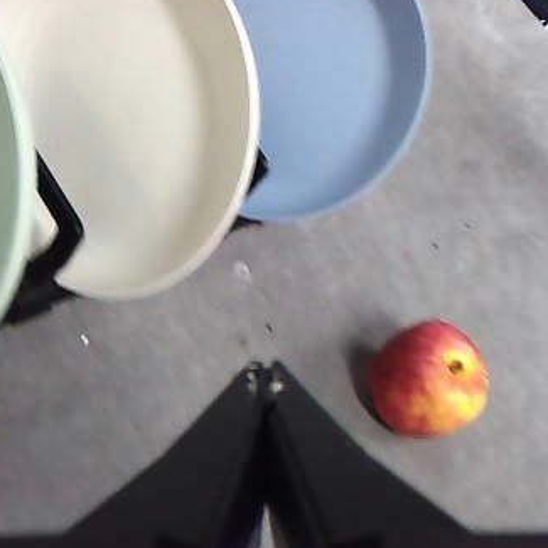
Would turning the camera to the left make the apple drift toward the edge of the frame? yes
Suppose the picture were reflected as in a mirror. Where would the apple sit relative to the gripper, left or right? left
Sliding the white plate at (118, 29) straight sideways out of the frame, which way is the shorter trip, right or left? left
